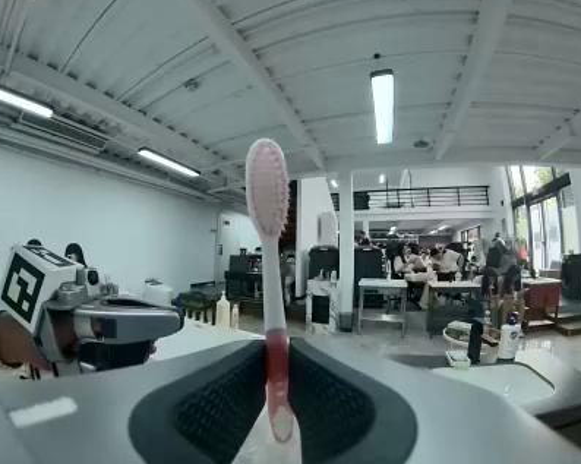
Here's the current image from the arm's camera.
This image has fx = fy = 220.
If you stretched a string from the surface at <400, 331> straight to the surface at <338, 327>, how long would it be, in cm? 97.4cm
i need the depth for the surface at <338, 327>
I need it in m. 3.223m
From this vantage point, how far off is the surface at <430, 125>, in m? 2.546m
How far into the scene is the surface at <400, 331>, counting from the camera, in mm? 3083mm
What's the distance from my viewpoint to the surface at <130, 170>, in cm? 351.1cm
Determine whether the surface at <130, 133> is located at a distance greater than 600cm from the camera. no
